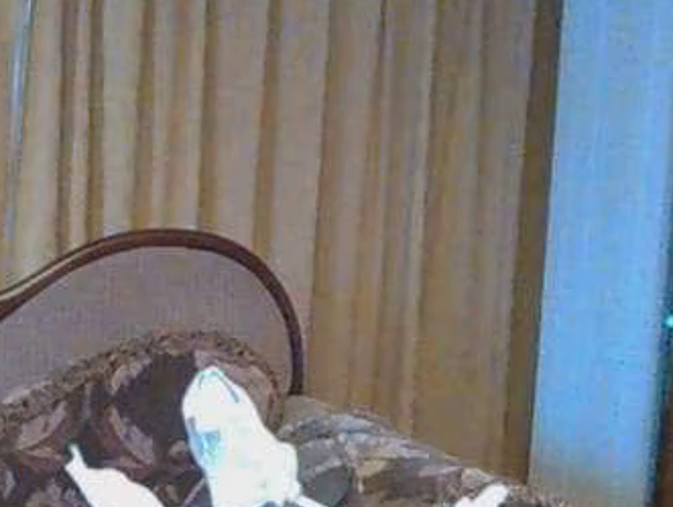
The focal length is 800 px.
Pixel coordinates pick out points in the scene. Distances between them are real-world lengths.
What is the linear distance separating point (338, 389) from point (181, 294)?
90.9 cm

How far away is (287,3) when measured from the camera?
242.6 cm

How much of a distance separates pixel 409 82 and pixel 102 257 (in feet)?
4.071

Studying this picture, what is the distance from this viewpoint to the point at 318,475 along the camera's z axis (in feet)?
3.255

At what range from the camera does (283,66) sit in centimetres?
241.6

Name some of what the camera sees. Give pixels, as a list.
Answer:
- tissue [222,442]

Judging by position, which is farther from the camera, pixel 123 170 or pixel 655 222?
pixel 123 170

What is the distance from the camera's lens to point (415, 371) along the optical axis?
249.8 cm

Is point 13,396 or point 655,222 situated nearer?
point 13,396

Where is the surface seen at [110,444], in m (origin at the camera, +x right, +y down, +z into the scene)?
(-0.408, 0.346, 1.382)

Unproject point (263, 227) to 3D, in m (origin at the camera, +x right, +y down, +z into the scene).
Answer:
(-0.221, -0.075, 2.387)

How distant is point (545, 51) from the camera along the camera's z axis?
8.845ft

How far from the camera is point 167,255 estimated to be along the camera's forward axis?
1.718 meters

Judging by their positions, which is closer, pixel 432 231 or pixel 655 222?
pixel 655 222

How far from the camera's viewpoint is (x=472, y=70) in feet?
8.625

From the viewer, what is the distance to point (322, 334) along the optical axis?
2.443 meters

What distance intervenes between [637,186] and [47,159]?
147.3 centimetres

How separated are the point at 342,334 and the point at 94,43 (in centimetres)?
111.0
